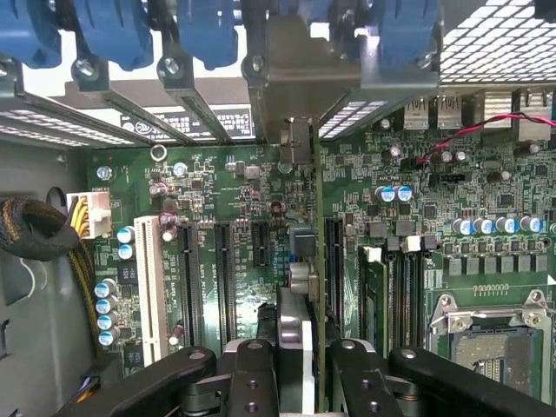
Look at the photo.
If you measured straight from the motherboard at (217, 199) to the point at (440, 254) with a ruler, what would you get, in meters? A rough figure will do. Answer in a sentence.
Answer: The actual distance between the motherboard at (217, 199) and the point at (440, 254) is close to 0.13 meters.
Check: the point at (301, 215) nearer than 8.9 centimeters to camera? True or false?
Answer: false
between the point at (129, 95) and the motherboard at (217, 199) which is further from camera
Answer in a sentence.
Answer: Of the point at (129, 95) and the motherboard at (217, 199), the one with the larger depth is the motherboard at (217, 199).
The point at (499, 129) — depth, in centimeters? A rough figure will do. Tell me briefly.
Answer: The point at (499, 129) is at a depth of 17 centimeters.
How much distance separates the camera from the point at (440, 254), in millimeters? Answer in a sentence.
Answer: Measured from the camera, the point at (440, 254) is 199 millimeters away.
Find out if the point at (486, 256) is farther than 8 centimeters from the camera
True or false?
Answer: true
